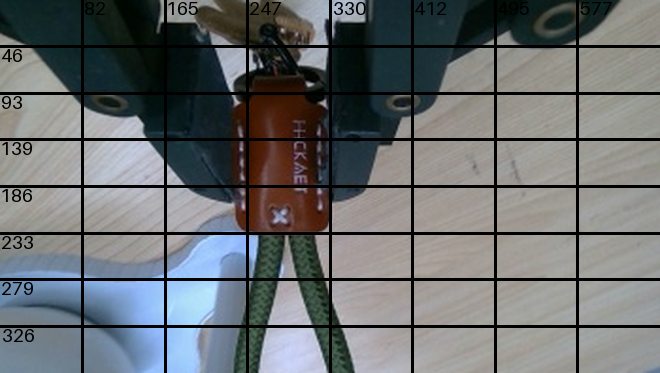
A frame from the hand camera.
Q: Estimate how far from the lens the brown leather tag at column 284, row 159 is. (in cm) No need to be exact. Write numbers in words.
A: Nine centimetres.
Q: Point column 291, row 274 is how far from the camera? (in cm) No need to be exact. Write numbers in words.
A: Twenty-seven centimetres.
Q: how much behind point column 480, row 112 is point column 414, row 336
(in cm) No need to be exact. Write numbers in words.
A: Ten centimetres.
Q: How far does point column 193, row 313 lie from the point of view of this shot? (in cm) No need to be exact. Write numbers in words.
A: Twenty-seven centimetres.
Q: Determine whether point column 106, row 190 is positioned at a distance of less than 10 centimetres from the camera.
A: No.
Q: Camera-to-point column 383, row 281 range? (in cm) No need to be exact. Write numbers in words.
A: Twenty-eight centimetres.
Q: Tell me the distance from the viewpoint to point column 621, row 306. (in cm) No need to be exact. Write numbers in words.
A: Thirty-two centimetres.
